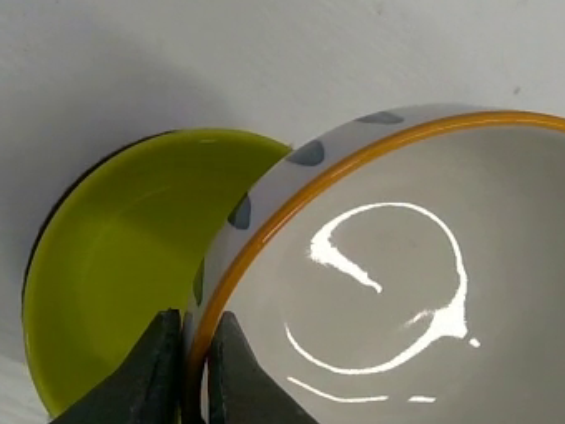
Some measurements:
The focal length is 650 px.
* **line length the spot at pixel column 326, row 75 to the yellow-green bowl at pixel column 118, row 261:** 13 cm
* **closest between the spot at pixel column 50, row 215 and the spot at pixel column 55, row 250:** the spot at pixel column 55, row 250
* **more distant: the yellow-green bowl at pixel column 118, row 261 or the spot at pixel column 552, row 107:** the spot at pixel column 552, row 107
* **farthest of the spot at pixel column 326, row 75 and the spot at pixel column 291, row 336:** the spot at pixel column 326, row 75
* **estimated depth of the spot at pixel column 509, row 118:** 13 cm
